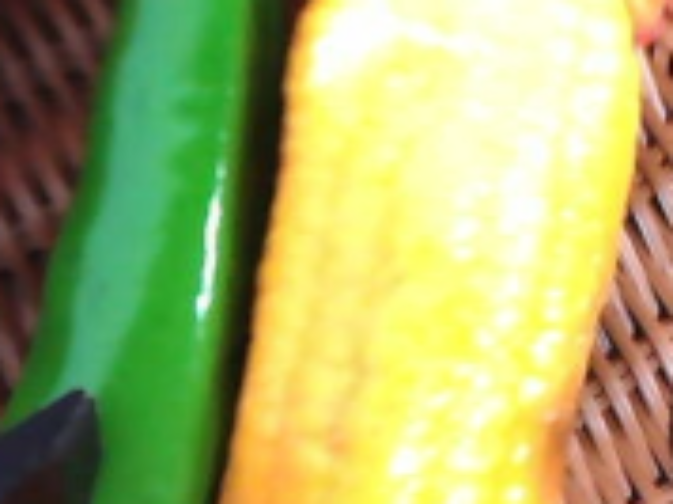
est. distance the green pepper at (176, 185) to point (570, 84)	53 mm
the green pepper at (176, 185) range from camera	140 mm
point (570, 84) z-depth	128 mm
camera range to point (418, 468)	126 mm
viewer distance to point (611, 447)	173 mm
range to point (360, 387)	127 mm
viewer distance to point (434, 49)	126 mm
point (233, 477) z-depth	135 mm
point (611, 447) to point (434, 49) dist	81 mm
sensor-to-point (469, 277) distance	125 mm
